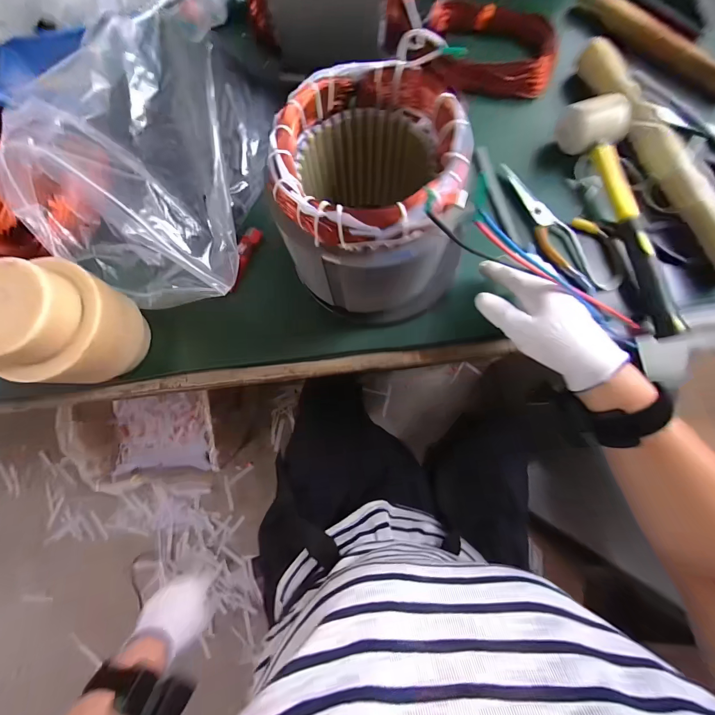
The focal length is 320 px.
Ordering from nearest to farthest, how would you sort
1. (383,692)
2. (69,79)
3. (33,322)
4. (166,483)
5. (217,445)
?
(383,692), (33,322), (69,79), (217,445), (166,483)

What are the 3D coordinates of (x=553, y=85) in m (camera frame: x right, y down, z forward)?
(0.260, -0.361, 0.432)

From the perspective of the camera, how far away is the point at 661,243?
0.410 metres

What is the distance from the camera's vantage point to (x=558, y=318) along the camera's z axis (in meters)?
0.268

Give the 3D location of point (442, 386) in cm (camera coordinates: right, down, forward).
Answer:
(31.0, 10.5, 117.9)

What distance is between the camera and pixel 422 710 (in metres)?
0.165

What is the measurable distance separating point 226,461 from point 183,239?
0.774 m

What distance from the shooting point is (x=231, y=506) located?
1126mm

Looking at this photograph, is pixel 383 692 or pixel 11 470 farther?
pixel 11 470

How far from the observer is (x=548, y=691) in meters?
0.178

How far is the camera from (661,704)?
17.4cm

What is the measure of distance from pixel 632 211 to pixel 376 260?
32.7 centimetres

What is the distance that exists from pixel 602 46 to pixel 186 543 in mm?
1520

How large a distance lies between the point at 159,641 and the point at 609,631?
1.401 feet

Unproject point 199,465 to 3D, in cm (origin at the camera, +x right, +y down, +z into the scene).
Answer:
(-47.0, 32.2, 97.0)

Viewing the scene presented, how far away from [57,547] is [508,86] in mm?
1784

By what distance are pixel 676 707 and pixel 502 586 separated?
92mm

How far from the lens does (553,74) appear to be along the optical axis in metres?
0.434

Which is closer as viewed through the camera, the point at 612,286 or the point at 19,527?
the point at 612,286

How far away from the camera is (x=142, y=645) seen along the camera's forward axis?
344 millimetres

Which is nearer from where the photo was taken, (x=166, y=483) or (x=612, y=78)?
(x=612, y=78)

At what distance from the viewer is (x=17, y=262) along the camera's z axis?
27.2 cm

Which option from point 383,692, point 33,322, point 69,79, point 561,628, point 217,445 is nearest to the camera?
point 383,692
